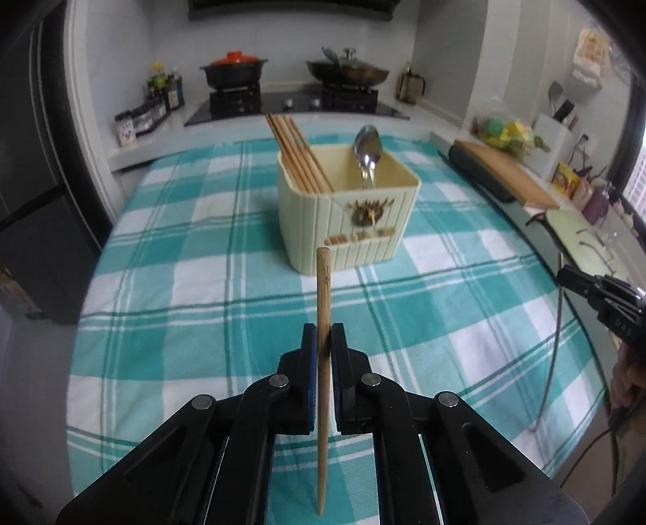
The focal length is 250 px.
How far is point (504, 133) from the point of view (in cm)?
60.7

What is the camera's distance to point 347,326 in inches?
11.12

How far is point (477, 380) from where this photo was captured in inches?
9.34

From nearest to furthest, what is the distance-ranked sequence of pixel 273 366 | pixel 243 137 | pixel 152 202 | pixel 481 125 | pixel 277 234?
pixel 273 366
pixel 277 234
pixel 152 202
pixel 243 137
pixel 481 125

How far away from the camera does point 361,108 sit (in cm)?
74.8

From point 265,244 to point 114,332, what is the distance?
25.7 centimetres

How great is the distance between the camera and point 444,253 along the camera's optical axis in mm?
375

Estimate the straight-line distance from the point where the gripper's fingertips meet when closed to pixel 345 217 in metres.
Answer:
0.163

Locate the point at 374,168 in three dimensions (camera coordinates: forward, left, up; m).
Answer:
(0.341, -0.079, 0.146)

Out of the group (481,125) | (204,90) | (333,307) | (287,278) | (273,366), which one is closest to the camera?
(273,366)

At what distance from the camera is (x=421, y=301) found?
31.1cm

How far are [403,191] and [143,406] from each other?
1.242 ft

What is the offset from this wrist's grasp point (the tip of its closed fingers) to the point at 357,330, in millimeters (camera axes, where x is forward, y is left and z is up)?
(149, -42, -37)

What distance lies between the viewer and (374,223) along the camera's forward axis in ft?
0.927

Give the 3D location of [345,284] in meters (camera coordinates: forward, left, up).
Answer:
(0.321, -0.031, -0.022)

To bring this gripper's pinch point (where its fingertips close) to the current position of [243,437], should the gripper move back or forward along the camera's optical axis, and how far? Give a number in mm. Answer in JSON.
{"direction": "back", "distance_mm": 83}

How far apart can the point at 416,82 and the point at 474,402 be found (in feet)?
4.141

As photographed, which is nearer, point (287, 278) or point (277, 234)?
point (287, 278)

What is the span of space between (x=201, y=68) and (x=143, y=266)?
756 mm

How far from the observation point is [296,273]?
1.075 ft

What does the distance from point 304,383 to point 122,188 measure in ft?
2.770

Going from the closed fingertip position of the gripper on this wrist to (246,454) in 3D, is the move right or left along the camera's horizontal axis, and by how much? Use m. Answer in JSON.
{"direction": "left", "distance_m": 0.016}

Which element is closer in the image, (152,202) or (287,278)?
(287,278)

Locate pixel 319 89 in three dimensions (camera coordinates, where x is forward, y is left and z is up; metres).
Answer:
(0.966, 0.004, 0.844)

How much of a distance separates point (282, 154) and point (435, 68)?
3.478ft

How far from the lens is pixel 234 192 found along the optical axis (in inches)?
17.41

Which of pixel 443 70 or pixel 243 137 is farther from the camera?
pixel 443 70
